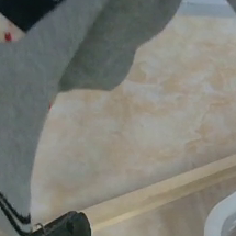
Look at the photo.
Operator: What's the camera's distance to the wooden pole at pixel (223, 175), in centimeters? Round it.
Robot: about 49 cm
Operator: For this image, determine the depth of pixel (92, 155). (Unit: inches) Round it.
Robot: about 19 in
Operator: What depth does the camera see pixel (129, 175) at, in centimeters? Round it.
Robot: about 48 cm
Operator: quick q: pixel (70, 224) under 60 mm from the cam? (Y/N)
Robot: N
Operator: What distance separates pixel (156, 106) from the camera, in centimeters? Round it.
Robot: about 53 cm
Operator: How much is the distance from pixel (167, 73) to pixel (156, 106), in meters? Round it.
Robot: about 0.05 m
